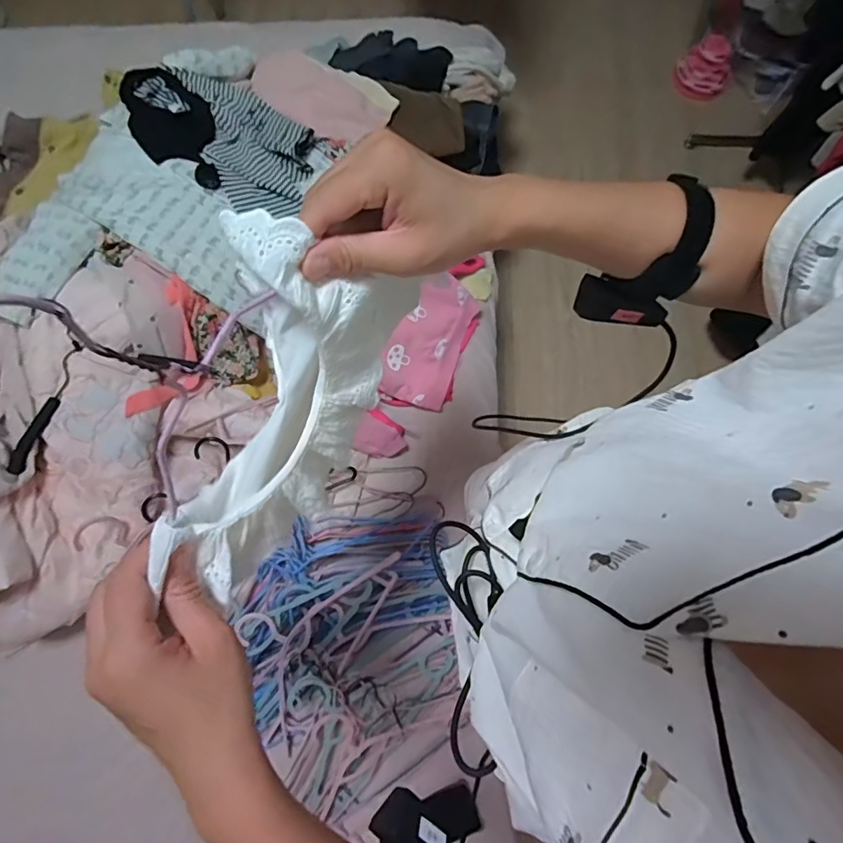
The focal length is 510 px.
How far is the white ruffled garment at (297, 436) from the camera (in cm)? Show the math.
Edges: (307, 228), (225, 607)
Actual span ≈ 24.4 cm
Span in the image = √((307 − 225)² + (607 − 228)²) = 388 px
Depth = focal length × actual span / span in the image = 510 × 24.4 / 388 = 32.1 cm
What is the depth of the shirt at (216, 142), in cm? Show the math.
Edges: (121, 80), (304, 189)
Actual span ≈ 36.3 cm
Span in the image = √((304 − 121)² + (189 − 80)²) = 213 px
Depth = focal length × actual span / span in the image = 510 × 36.3 / 213 = 86.9 cm
